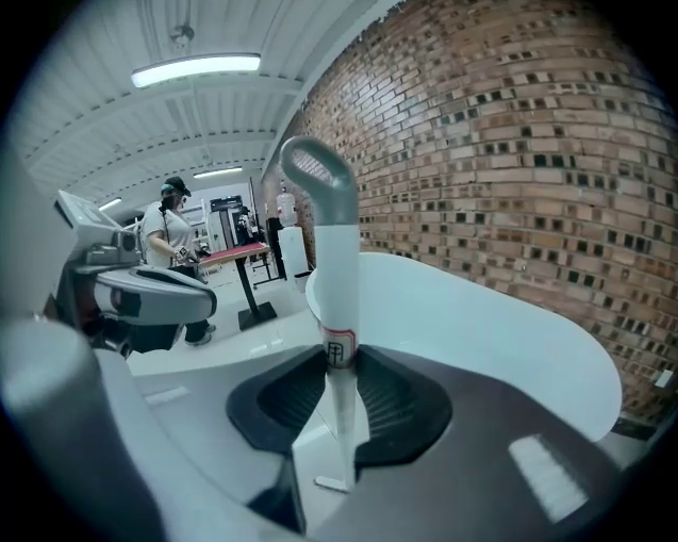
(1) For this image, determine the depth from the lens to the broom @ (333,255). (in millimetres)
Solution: 89 mm
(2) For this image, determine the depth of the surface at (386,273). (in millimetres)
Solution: 908 mm
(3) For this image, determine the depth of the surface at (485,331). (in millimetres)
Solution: 556 mm
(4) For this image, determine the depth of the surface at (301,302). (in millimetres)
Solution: 1831 mm
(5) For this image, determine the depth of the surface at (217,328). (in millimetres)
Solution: 1431 mm
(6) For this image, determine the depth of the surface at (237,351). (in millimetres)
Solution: 1119 mm
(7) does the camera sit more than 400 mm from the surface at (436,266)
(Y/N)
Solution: Y
